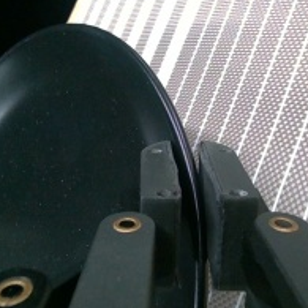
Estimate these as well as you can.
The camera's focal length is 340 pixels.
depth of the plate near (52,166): 18 centimetres
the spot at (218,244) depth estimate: 8 centimetres
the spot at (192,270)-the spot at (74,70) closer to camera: The spot at (192,270)
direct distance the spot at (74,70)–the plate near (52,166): 5 centimetres
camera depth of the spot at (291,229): 7 centimetres
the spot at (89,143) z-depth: 17 centimetres
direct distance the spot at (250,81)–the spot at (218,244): 11 centimetres
